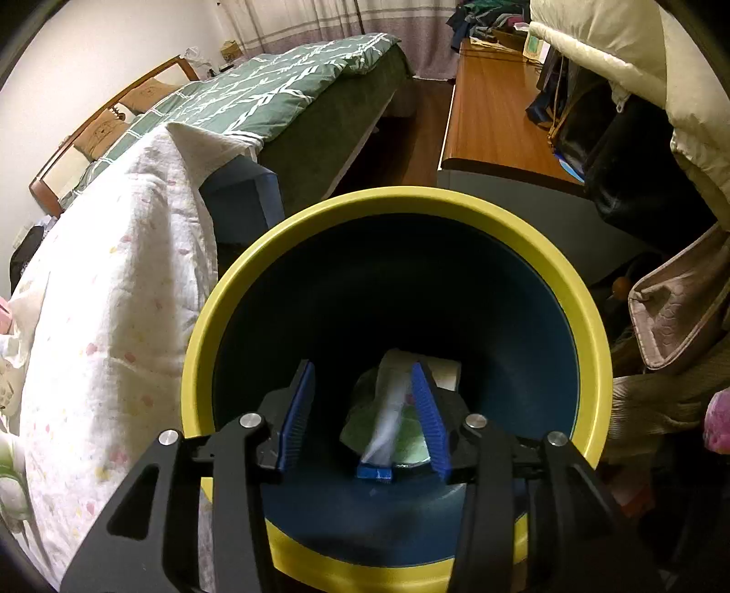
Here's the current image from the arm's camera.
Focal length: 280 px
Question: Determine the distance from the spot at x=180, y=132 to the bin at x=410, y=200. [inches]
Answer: 12.0 inches

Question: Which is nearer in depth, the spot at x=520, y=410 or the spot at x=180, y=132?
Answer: the spot at x=520, y=410

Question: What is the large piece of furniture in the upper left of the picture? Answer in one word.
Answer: Bed

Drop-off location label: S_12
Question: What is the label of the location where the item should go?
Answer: The item should go to the location labelled S_12.

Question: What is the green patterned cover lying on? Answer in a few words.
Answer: On the bed.

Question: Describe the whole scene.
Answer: A two-fingered black gripper with blue pads is held over a round, dark blue container with a yellow rim, which has a few bits of litter at the bottom. Behind it is a bedroom with a green patterned bedspread, curtains and a brown wooden surface. Pale cloth with small coloured spots hangs on the left, and bags and clothing are piled on the right.

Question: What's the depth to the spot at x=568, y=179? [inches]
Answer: 13.1 inches

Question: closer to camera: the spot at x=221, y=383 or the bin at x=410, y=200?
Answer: the spot at x=221, y=383

